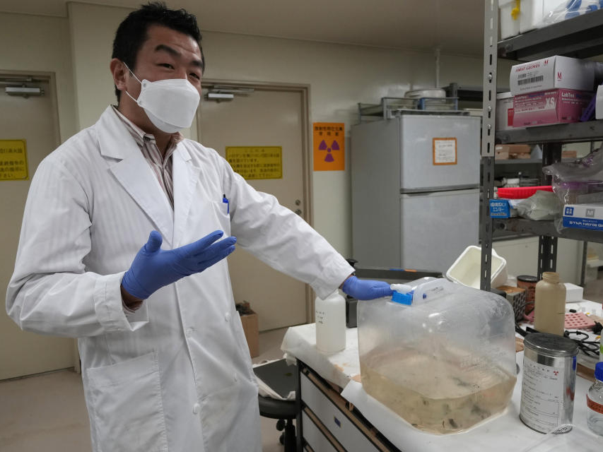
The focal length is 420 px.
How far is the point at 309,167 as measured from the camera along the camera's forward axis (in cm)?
337

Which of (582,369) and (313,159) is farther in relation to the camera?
(313,159)

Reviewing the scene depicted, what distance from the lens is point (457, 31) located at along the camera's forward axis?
3157mm

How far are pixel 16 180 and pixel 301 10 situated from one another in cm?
215

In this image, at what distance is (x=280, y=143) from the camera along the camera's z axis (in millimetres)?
3364

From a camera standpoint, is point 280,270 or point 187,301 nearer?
point 187,301

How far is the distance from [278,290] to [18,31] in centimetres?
251

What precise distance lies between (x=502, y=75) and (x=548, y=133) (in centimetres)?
360

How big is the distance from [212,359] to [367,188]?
2.37 metres

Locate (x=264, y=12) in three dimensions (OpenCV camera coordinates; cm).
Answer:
(-23, -134, 260)

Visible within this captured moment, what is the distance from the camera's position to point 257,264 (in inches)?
133

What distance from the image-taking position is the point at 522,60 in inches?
53.2

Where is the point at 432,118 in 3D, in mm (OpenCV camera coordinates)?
(943, -777, 3000)

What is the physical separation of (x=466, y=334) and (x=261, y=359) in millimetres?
2252

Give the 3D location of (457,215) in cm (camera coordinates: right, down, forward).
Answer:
(121, -8, 323)

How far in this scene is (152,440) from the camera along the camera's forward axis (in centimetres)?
105

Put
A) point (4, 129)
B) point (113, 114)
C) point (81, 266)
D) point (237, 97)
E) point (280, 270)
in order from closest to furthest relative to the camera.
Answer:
point (81, 266)
point (113, 114)
point (280, 270)
point (4, 129)
point (237, 97)

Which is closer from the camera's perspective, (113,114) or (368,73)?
(113,114)

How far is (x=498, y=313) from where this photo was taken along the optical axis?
104cm

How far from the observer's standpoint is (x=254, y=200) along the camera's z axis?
1.42 m

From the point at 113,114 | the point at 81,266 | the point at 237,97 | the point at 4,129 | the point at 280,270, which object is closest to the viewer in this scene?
the point at 81,266

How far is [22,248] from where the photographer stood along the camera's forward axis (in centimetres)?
94

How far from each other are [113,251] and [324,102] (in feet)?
8.60
